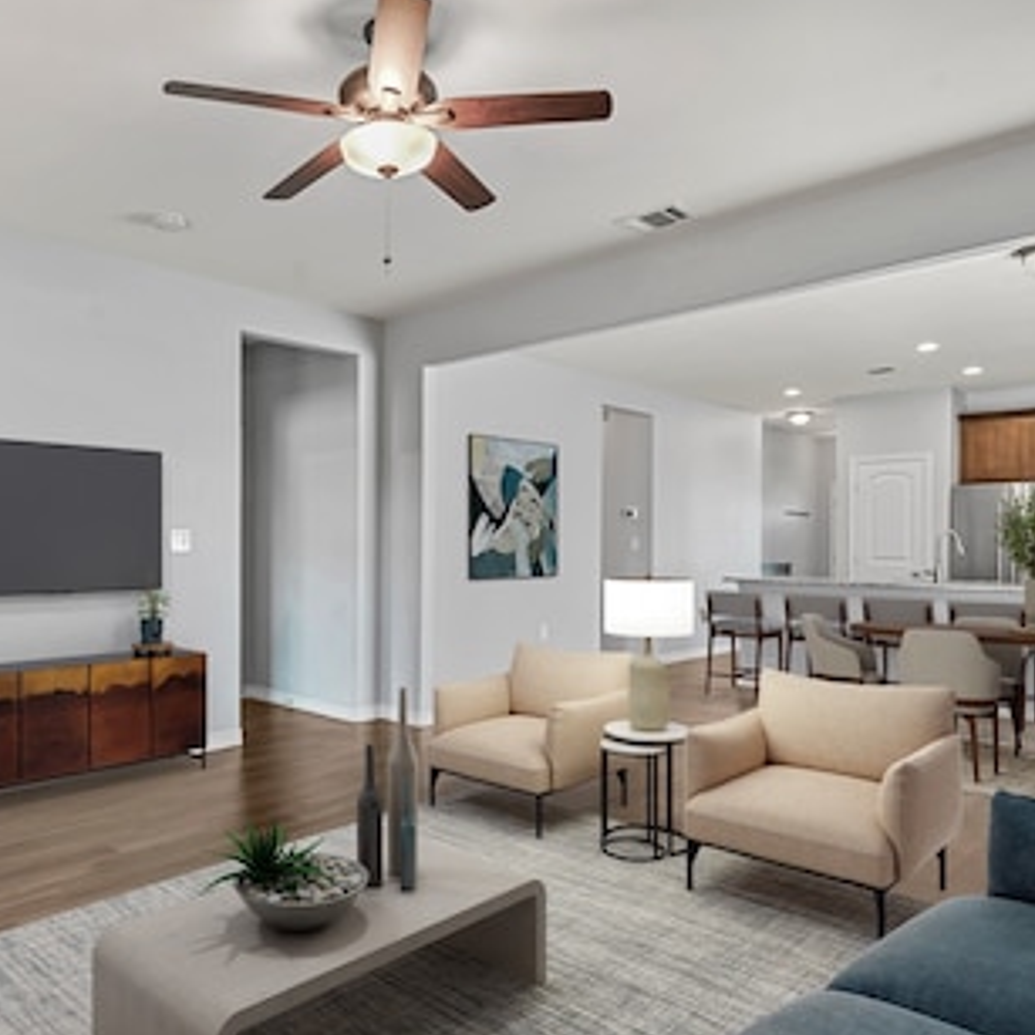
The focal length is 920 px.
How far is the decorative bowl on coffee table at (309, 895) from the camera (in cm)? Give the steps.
Opposite edges: (244, 906), (364, 872)
Physical size ≈ 29.5 cm
Size in the image = sqrt((364 - 244)^2 + (906 - 872)^2) = 125 px
Depth = focal length * physical size / size in the image = 920 * 29.5 / 125 = 217.1 cm
